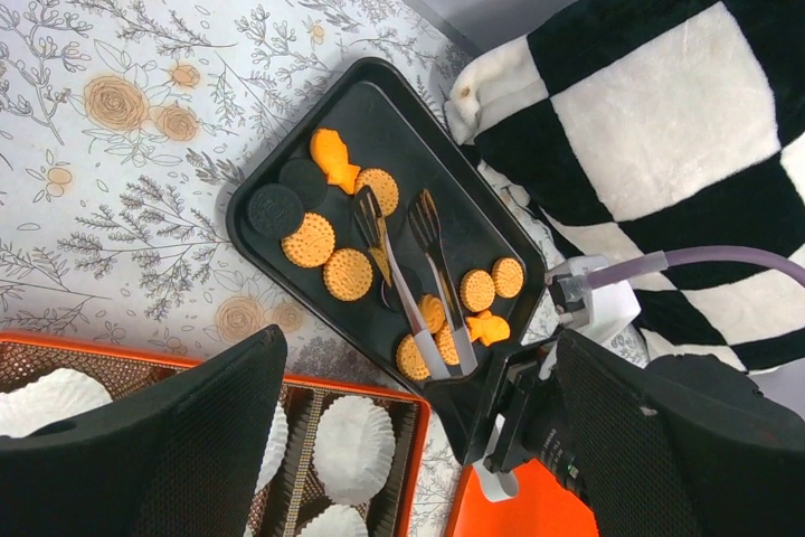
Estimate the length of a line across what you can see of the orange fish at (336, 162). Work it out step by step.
Physical size ≈ 6.4 cm
Endpoints: (316, 131), (354, 191)
Apparent size = √((354 − 316)² + (191 − 131)²) = 71 px
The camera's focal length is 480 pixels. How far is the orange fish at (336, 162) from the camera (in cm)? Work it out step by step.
Distance from the camera = focal length × physical size ÷ apparent size = 480 × 6.4 ÷ 71 = 43.3 cm
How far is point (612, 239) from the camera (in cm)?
53.5
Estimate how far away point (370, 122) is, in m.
0.48
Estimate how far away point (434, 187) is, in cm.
52.3
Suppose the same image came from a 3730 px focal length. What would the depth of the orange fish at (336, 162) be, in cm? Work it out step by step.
Distance from the camera = focal length × physical size ÷ apparent size = 3730 × 6.4 ÷ 71 = 336.2 cm
